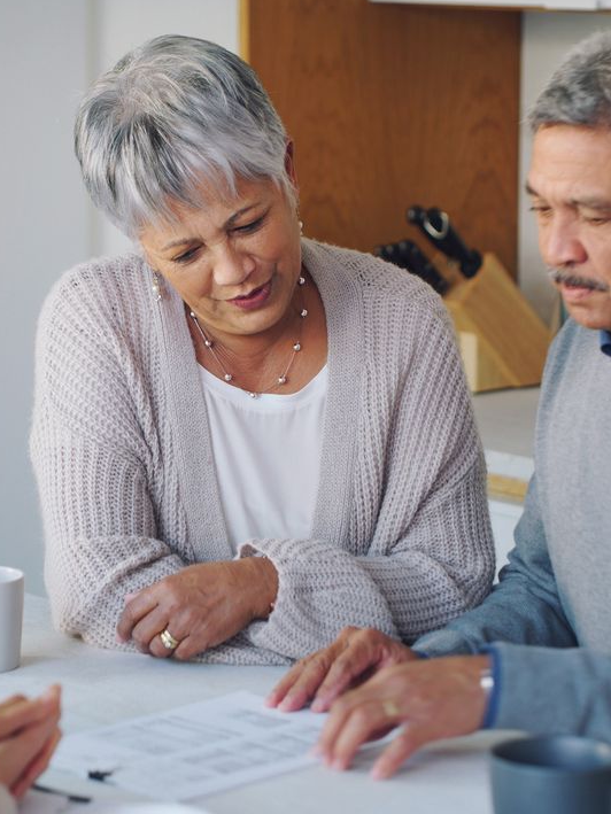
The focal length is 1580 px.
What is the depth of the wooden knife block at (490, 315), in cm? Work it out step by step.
Edges: (485, 254), (526, 387)
True size ≈ 30.0 cm
Size in pixels = √((526 − 485)² + (387 − 254)²) = 139 px
Depth = focal length × true size ÷ size in pixels = 1580 × 30.0 ÷ 139 = 341.0 cm
